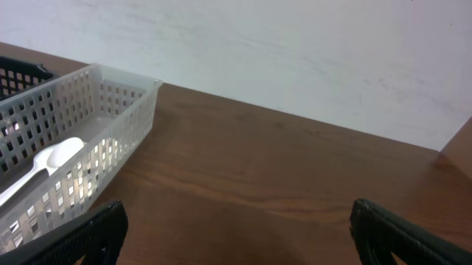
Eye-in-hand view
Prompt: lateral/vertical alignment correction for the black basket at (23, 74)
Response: I'd say 30.2 centimeters to the left and 0.4 centimeters up.

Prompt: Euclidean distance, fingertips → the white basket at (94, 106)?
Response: 40.6 centimeters away.

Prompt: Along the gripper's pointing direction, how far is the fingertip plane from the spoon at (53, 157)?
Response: Still 18.9 centimeters.

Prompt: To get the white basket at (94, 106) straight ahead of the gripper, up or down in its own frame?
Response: In the gripper frame, the vertical direction toward the white basket at (94, 106) is down.

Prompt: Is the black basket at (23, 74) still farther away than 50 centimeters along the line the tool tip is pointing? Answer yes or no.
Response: no

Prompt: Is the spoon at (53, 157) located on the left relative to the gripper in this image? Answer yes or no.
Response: yes

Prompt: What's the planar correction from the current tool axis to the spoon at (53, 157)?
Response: The sideways and vertical offset from the gripper's axis to the spoon at (53, 157) is 23.2 centimeters to the left and 8.5 centimeters down.

